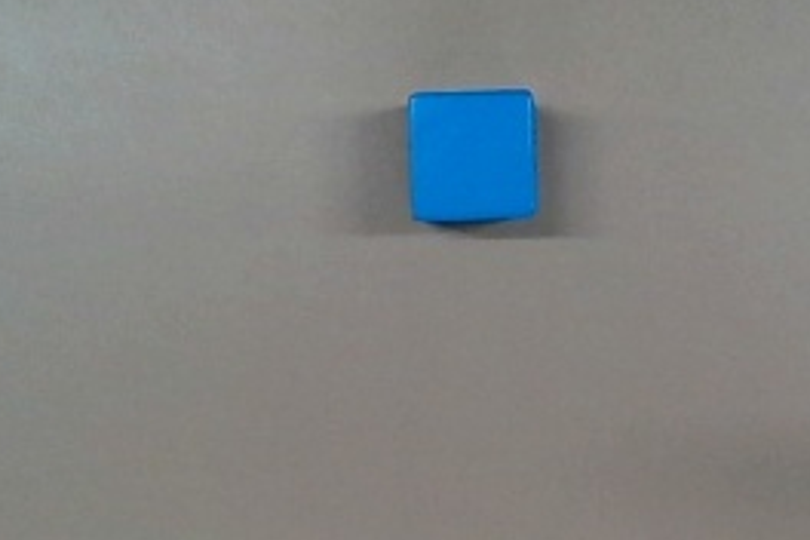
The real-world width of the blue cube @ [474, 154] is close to 5.1 cm.
